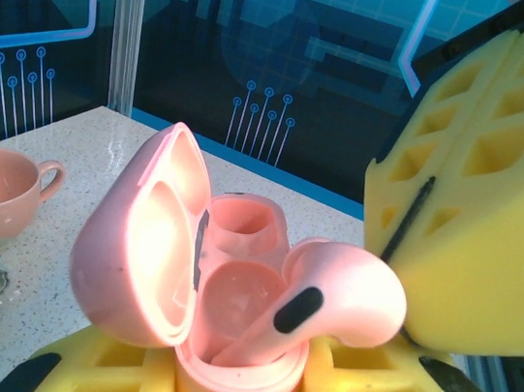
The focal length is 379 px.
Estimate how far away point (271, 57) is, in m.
0.661
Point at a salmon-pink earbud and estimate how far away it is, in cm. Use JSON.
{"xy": [334, 291], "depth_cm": 5.4}
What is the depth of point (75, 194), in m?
0.516
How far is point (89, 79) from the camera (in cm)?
72.2
